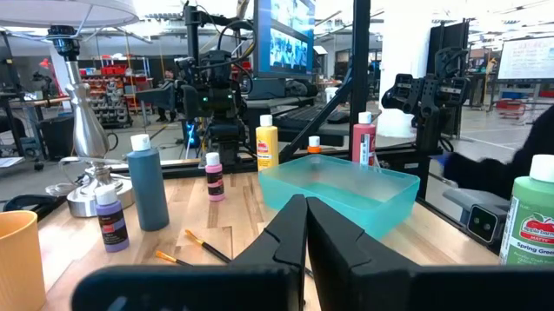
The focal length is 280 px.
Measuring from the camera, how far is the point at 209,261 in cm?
43.2

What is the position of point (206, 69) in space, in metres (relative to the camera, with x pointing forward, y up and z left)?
(0.588, 0.180, 0.146)

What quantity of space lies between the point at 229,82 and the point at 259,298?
63.2cm

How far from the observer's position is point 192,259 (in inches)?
17.33

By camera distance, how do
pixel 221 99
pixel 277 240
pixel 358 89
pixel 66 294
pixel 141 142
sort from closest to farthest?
pixel 277 240 < pixel 66 294 < pixel 141 142 < pixel 221 99 < pixel 358 89

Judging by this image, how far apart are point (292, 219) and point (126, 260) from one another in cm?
45.3

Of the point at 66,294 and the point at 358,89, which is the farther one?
the point at 358,89

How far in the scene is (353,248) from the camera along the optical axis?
2.55 inches

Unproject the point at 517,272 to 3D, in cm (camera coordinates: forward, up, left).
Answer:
(3.5, -1.5, -3.0)

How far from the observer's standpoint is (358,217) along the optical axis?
40.4 cm

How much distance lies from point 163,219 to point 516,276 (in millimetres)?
533

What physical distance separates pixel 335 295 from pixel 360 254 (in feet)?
0.05

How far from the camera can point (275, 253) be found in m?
0.06

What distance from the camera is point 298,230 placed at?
76 mm

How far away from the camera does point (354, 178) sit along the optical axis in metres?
0.59

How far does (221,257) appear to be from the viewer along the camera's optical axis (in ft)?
1.42

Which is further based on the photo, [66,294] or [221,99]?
[221,99]

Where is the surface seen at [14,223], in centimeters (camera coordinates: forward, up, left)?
(33.0, -8.0, 30.8)

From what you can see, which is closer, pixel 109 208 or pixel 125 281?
pixel 125 281

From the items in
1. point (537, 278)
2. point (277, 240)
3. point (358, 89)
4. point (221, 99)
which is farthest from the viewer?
point (358, 89)

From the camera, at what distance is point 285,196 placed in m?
0.53

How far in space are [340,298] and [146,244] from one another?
486 mm
